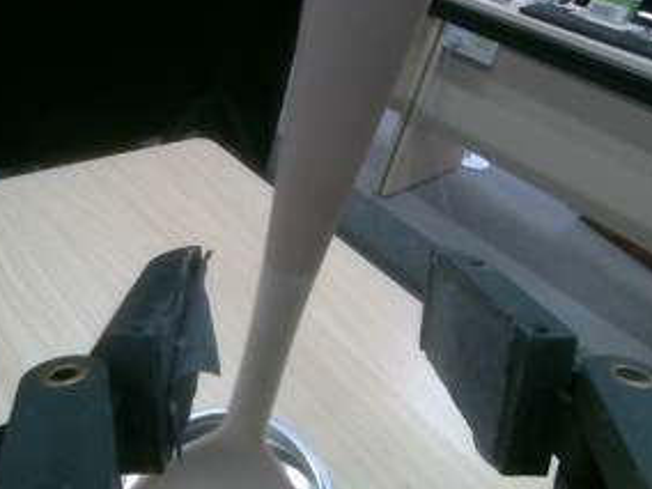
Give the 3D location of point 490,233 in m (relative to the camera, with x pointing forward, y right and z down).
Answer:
(2.018, 0.626, -0.044)

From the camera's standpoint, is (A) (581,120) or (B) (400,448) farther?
(A) (581,120)

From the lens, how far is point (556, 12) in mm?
1594

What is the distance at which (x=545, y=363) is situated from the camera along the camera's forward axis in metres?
0.07

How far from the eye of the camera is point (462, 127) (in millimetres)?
1748

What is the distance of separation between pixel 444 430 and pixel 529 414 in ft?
1.28

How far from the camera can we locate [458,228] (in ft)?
6.54

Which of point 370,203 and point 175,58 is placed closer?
point 175,58

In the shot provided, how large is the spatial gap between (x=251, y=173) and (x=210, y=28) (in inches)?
24.29

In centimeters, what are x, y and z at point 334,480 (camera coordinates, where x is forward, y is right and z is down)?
(37.4, 0.5, 17.7)

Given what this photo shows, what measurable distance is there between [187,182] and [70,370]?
1.944 ft

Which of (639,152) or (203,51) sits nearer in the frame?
(203,51)

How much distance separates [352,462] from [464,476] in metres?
0.09

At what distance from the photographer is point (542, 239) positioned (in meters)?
2.07

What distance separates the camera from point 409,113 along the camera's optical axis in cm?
184.7

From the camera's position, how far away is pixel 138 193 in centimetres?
58.7

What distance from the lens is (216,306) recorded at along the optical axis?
478 mm

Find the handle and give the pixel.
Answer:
(322, 205)
